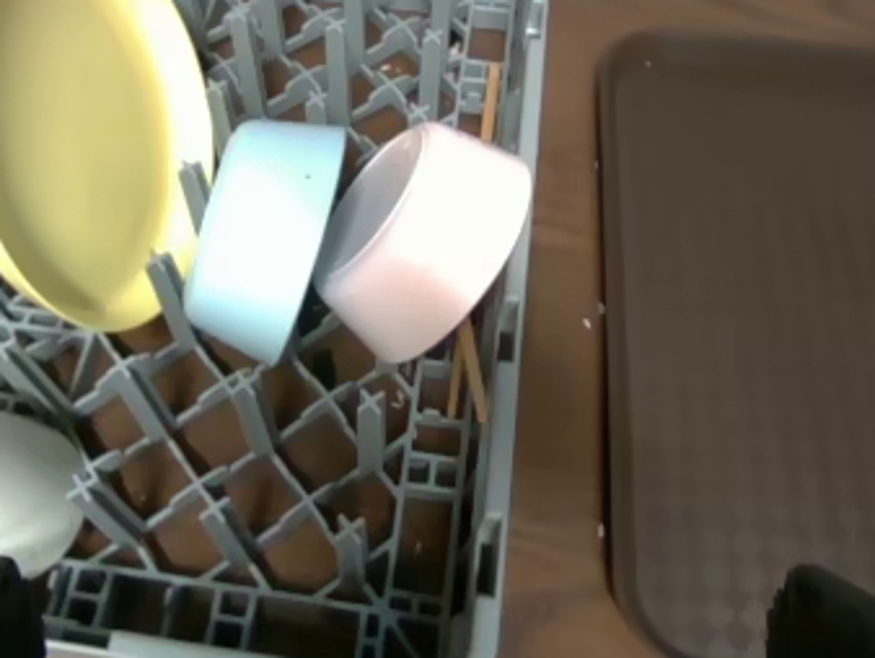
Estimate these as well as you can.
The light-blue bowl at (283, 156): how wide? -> 5.0 cm.
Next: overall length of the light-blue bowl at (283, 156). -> 9.9 cm.
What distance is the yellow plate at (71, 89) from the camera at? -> 39.0 cm.
